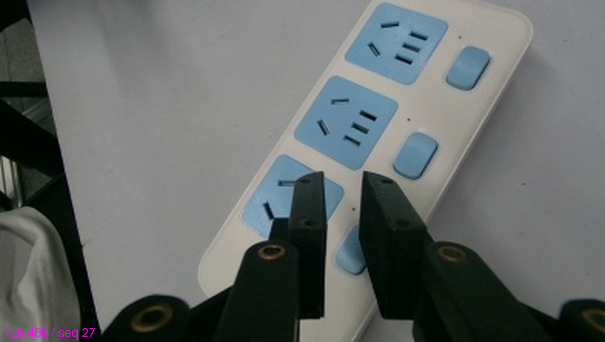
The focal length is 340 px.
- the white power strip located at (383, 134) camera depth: 13 cm
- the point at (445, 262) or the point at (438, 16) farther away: the point at (438, 16)
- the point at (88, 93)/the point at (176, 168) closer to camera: the point at (176, 168)
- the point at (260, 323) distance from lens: 5 cm
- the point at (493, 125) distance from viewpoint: 15 cm
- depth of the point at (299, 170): 14 cm
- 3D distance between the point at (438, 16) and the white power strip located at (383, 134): 6 cm
